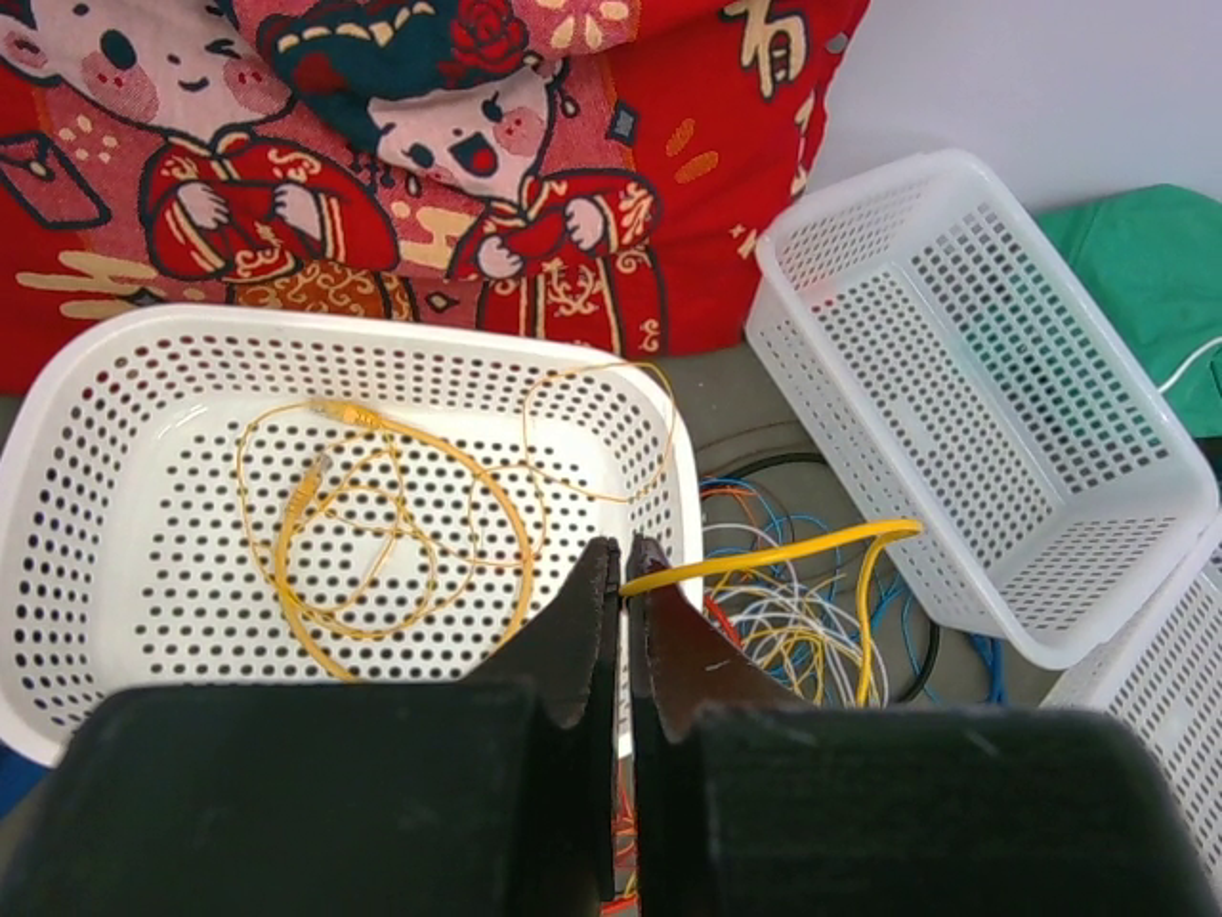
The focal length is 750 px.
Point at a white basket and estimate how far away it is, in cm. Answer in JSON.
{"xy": [940, 352], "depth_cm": 65.1}
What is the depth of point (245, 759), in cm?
3.2
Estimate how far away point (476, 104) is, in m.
0.387
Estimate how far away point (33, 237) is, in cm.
38.5
